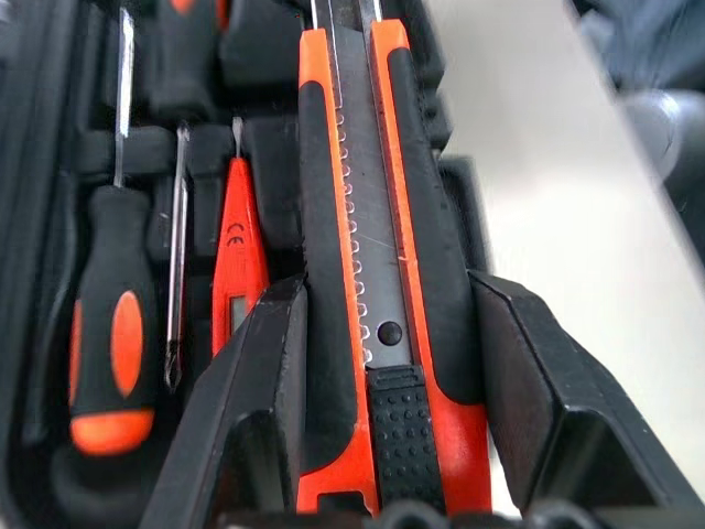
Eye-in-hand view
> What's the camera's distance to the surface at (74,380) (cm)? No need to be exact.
12 centimeters
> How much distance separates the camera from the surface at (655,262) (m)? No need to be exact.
0.17 meters
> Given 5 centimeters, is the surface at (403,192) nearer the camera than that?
no
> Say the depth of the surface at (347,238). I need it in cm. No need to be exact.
9 centimeters
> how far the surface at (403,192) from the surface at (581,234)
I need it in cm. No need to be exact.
11 centimeters
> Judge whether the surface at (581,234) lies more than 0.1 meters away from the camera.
yes
